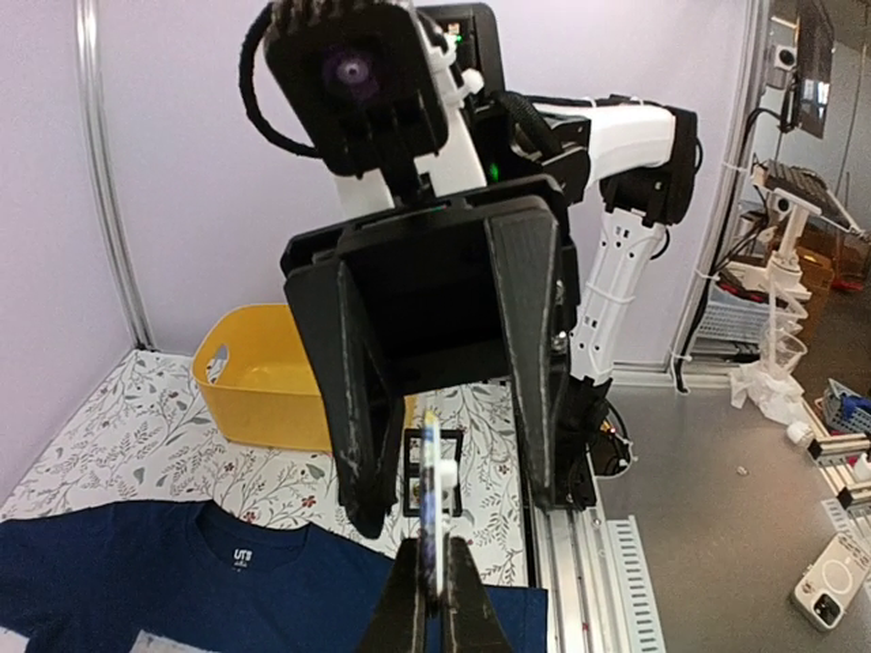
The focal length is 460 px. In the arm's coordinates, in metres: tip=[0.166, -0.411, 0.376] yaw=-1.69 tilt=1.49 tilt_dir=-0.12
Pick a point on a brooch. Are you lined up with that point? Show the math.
Brooch: pixel (433, 497)
Going straight down, the gripper lands at: (433, 554)
Offset right in the picture ≈ -0.001 m
Offset up in the picture ≈ 0.001 m
Picture right, in the arm's axes = (cos(yaw), sin(yaw)) = (cos(-1.69), sin(-1.69)) = (-0.119, -0.993)
Picture up, in the arm's axes = (-sin(yaw), cos(yaw)) = (0.993, -0.119)
Move = offset right × picture right + offset up × picture up = -0.001 × (-0.119, -0.993) + 0.001 × (0.993, -0.119) = (0.001, 0.001) m
New position = tip + move = (0.166, -0.411) + (0.001, 0.001) = (0.167, -0.410) m
Distance to move = √(0.001² + 0.001²) = 0.001 m
Lined up (within 0.02 m)? 0.001 < 0.02, so yes
